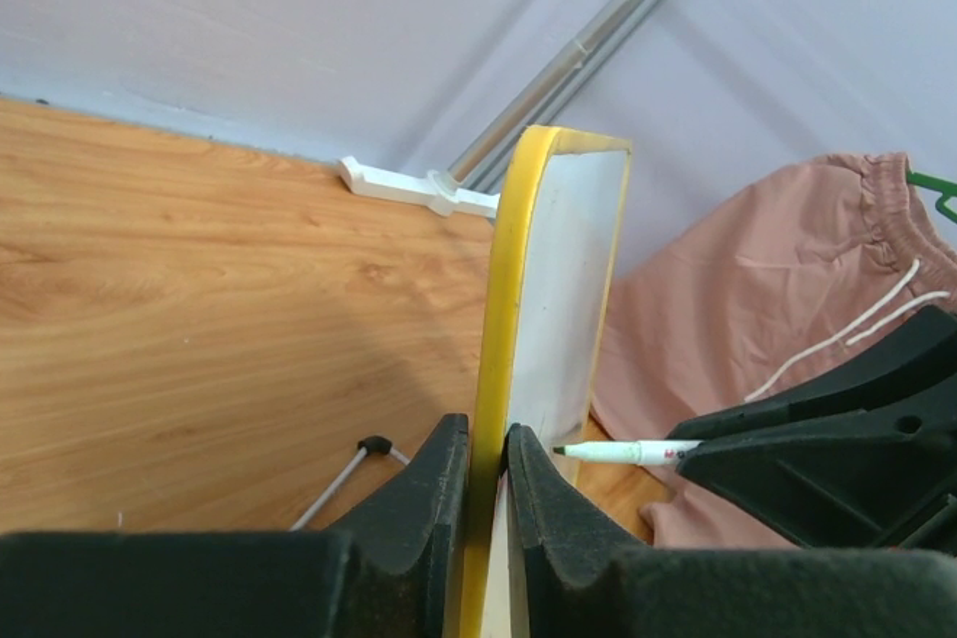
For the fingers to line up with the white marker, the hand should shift 0.06m right.
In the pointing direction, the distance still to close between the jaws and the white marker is 0.05m.
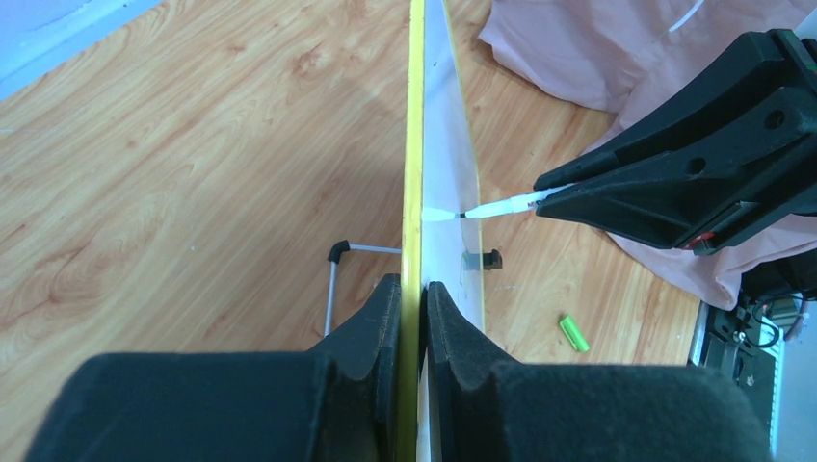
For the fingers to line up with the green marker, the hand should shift 0.16m right.
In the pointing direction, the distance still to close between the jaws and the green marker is 0.13m.
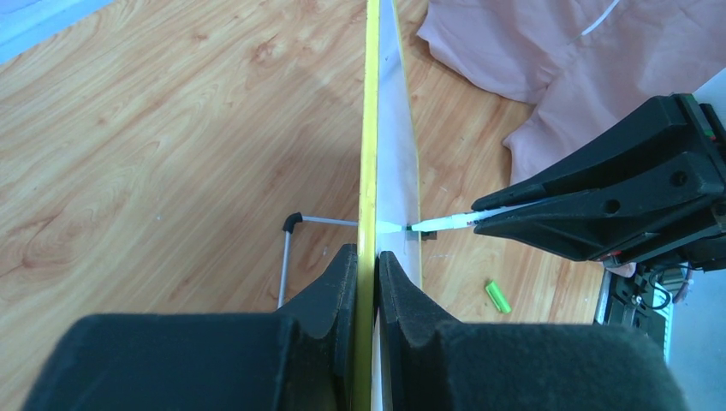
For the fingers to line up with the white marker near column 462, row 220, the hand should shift 0.06m right.
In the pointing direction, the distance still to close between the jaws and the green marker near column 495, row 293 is 0.13m.
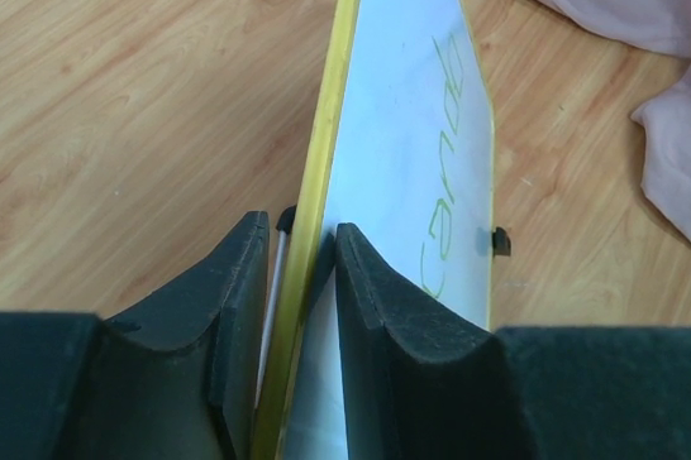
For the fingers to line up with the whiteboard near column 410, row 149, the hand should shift 0.04m right.
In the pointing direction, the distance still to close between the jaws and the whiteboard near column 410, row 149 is 0.07m.
